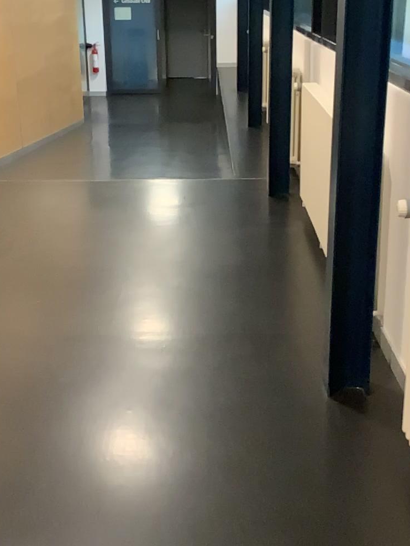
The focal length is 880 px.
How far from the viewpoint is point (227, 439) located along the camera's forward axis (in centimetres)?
292

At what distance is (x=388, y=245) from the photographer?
10.3 feet

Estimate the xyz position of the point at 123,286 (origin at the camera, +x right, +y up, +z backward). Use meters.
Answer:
(-0.41, -0.07, -4.37)

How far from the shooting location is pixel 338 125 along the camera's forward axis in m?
3.02

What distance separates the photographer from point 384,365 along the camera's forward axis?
3.31m

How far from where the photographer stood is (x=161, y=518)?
2.49m

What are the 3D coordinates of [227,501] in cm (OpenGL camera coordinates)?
(7, -67, -257)

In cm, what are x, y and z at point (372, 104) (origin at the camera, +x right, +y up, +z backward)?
(56, 57, -295)

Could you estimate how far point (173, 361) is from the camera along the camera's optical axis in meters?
3.51

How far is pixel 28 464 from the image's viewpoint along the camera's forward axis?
2777 millimetres

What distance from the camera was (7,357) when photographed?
3577 mm

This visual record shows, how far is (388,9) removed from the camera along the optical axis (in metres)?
3.10
